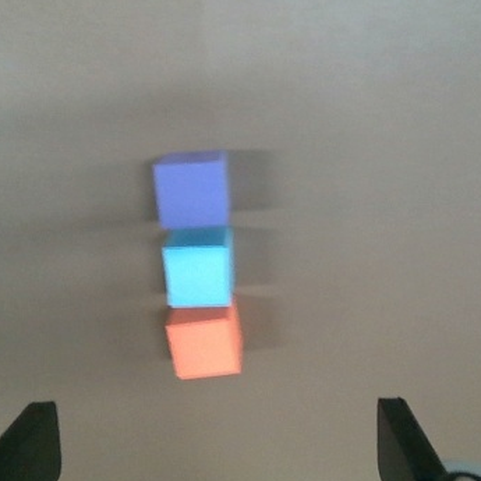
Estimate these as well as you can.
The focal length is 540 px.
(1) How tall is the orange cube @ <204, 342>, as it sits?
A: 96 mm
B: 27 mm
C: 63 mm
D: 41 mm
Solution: C: 63 mm
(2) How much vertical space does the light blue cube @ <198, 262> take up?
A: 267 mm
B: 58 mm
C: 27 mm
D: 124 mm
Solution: B: 58 mm
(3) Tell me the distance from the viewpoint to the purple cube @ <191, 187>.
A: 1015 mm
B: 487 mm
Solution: B: 487 mm
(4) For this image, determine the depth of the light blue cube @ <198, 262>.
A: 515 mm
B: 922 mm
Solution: A: 515 mm
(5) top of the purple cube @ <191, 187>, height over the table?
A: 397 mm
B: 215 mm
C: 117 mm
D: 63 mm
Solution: D: 63 mm
